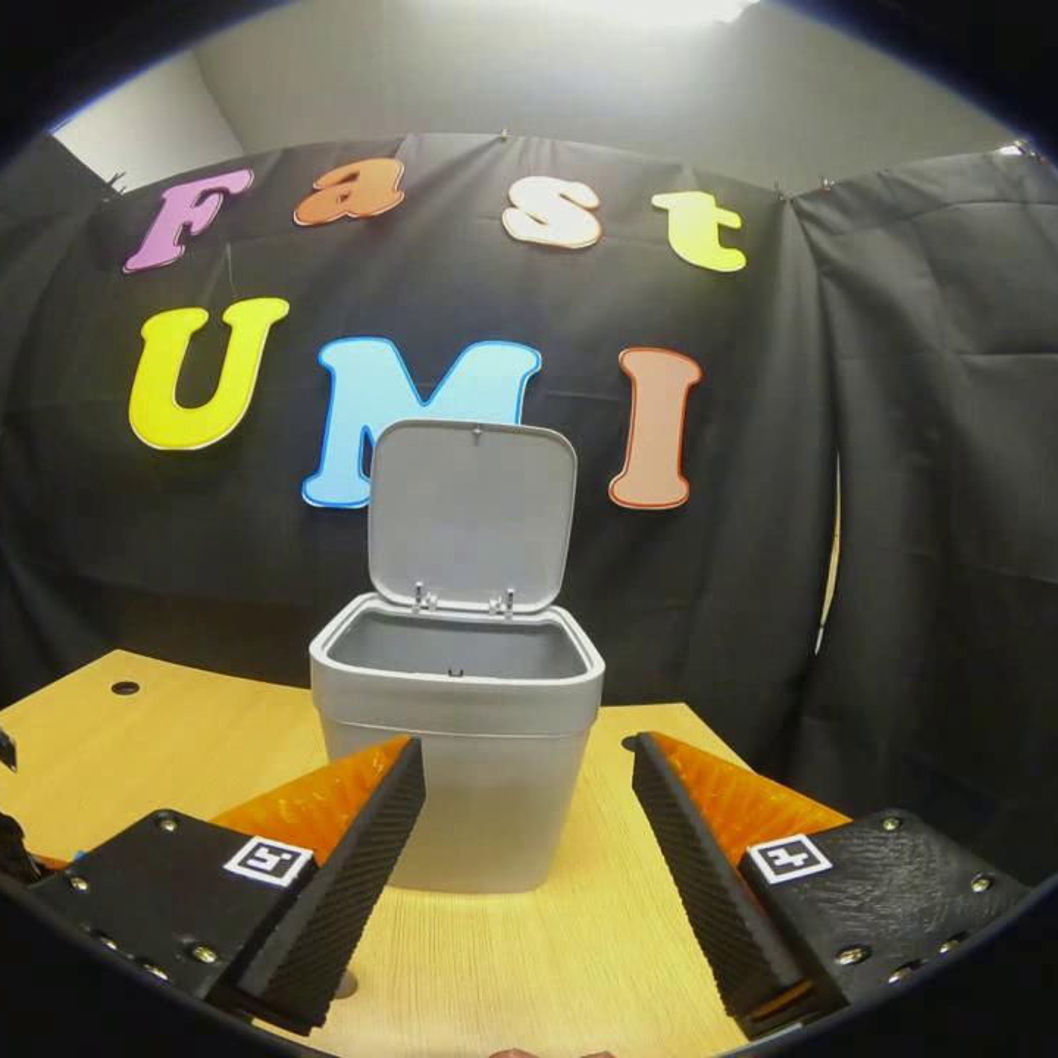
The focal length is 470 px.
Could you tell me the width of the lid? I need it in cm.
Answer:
19.1 cm.
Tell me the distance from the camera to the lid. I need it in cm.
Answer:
42.6 cm.
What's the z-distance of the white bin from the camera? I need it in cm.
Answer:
46.6 cm.
